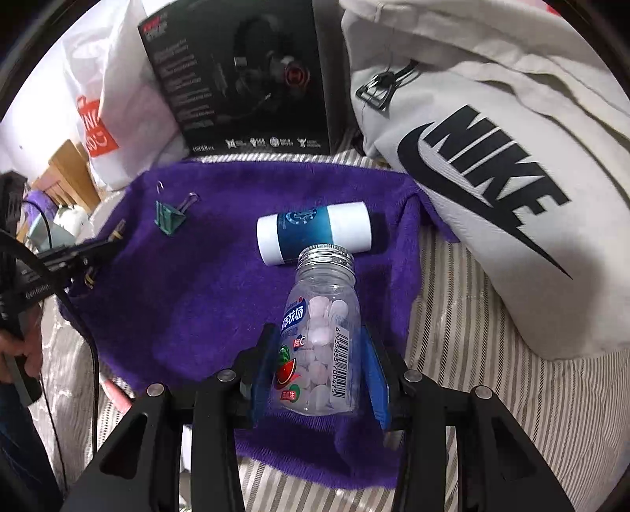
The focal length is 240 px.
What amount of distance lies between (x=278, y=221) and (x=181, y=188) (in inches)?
6.58

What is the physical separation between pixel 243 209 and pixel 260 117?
0.111 m

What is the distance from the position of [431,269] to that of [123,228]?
290mm

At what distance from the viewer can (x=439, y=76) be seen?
0.116 m

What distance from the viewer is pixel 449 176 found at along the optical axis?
131 mm

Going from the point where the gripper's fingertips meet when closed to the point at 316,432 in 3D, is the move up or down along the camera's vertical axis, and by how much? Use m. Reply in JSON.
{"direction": "down", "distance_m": 0.061}

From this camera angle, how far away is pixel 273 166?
0.655ft

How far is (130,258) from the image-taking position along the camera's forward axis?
20.9 centimetres

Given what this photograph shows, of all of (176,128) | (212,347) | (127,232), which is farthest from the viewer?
(176,128)

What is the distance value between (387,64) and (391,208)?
0.129 meters

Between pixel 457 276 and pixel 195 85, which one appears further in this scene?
pixel 195 85

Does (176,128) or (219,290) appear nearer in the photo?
(219,290)

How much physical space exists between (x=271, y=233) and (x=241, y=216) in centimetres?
7.5

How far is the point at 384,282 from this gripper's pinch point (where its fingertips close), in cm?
6.2

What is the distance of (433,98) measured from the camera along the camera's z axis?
12.0 centimetres

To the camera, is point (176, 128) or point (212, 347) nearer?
point (212, 347)

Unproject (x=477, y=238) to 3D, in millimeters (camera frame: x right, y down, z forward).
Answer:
(102, -19, 133)

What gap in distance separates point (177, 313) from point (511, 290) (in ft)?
0.816

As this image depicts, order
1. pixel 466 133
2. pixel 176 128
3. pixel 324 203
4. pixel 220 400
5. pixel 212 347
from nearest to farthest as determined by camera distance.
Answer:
1. pixel 220 400
2. pixel 466 133
3. pixel 212 347
4. pixel 324 203
5. pixel 176 128

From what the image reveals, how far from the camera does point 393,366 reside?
0.267ft

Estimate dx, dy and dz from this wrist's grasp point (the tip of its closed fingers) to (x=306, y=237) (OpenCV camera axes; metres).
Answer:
(-0.010, -0.056, 0.026)

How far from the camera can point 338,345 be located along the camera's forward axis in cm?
9.3

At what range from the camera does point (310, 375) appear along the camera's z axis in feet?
0.282

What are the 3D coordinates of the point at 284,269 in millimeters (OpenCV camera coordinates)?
(-26, 1, 179)

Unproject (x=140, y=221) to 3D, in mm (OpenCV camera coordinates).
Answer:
(-221, -58, 234)

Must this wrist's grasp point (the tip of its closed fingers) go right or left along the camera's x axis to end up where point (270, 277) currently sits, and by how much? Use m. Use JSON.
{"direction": "left", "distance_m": 0.038}

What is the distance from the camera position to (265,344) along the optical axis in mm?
92
